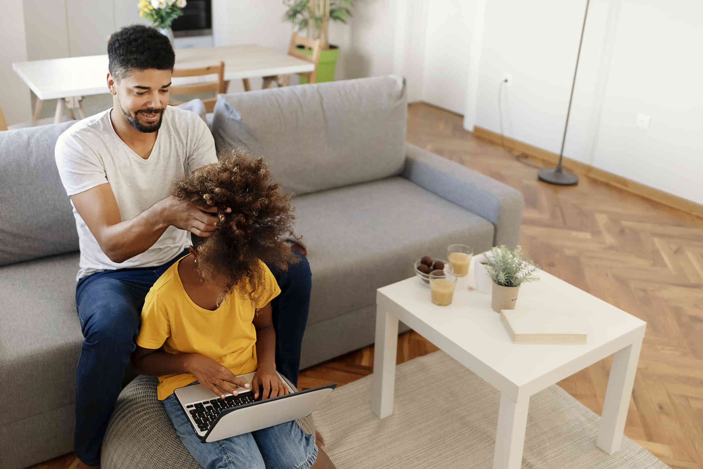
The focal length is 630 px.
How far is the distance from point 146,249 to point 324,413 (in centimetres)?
81

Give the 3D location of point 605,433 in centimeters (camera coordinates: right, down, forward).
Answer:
(74, 58, 185)

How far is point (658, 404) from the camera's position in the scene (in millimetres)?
2074

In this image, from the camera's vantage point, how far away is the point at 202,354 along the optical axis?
1.50 meters

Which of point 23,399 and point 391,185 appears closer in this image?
point 23,399

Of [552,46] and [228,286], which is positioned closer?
[228,286]

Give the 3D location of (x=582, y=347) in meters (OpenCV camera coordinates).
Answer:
(0.60, 0.29, 1.64)

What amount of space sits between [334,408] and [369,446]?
198mm

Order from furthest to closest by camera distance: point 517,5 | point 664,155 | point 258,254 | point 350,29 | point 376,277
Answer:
1. point 350,29
2. point 517,5
3. point 664,155
4. point 376,277
5. point 258,254

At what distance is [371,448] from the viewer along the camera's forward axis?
1.87 meters

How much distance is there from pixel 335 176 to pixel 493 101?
98.9 inches

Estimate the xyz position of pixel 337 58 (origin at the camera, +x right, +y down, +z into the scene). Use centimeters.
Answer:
(-12, -160, 575)

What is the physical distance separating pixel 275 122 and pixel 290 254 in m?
1.05

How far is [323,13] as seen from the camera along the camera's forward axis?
534 centimetres

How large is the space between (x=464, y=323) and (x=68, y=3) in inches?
183

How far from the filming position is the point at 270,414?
1.41 m

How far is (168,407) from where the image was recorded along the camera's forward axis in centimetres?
152

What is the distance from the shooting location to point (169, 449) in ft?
4.78

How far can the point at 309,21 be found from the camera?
543 centimetres

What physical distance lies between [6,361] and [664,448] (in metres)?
1.85

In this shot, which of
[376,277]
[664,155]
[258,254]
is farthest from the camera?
[664,155]

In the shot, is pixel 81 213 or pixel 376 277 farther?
pixel 376 277

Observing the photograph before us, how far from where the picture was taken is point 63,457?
181cm
